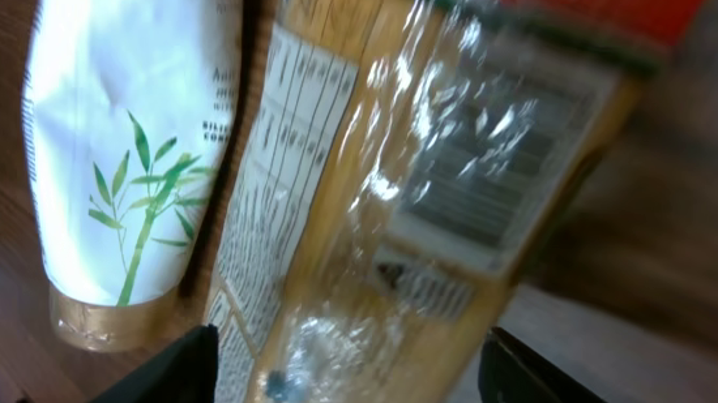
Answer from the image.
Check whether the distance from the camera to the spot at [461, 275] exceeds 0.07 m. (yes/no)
yes

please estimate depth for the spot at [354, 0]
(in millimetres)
I'd estimate 83 mm.

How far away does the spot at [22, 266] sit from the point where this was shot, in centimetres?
Its depth is about 29.4 cm.

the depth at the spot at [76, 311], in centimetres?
I'd say 16.1 cm.

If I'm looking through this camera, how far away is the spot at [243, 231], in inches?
4.8 in, roughly.

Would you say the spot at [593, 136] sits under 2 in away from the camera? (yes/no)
no

